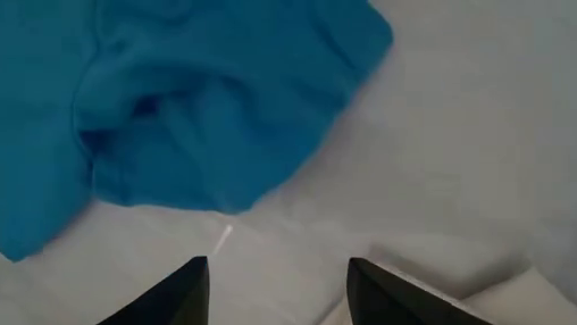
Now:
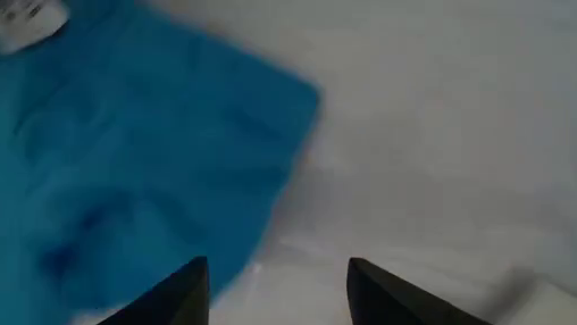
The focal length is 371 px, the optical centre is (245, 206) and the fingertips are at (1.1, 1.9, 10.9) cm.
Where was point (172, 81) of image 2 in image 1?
out of view
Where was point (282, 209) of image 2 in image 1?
[318, 157]
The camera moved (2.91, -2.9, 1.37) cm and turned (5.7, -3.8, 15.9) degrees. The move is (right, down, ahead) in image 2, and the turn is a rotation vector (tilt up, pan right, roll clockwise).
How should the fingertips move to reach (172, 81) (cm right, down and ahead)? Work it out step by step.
Match in image 1: out of view, so can't triangulate
Depth by eye ≈ 19.6 cm
Right of the camera = (x - centre x) · depth / focal length = (172 - 245) · 19.6 / 371 = -3.9 cm
Down from the camera = (y - centre y) · depth / focal length = (81 - 206) · 19.6 / 371 = -6.6 cm
From the fingertips = (right, down, depth) - fingertips = (-3.9, -6.6, 19.6) - (1.1, 1.9, 10.9) = (-5.0, -8.5, 8.7) cm
If I closed now, would that point be between the fingertips? no
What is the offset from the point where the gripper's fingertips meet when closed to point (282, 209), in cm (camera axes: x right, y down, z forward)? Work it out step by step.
Match in image 1: (318, 157)
Lens distortion: small
Without the rotation = (318, 157) rotated by (-5.7, 3.8, -15.9) degrees = (331, 172)
Disparity in x = 331 - 282 = 49 px
Pixels from centre = 331 - 245 = 86 px
Depth = (focal length · move right - pixels from centre · move ahead) / disparity = (371 · 2.91 - 86 · 1.37) / 49 = (1079.61 - 117.82) / 49 = 961.79 / 49 = 19.6 cm
Right of the camera = (x - centre x) · depth / focal length = (282 - 245) · 19.6 / 371 = 2.0 cm
Down from the camera = (y - centre y) · depth / focal length = (209 - 206) · 19.6 / 371 = 0.2 cm
From the fingertips = (right, down, depth) - fingertips = (2.0, 0.2, 19.6) - (1.1, 1.9, 10.9) = (0.9, -1.7, 8.7) cm
If I closed now, would that point be between the fingertips? no
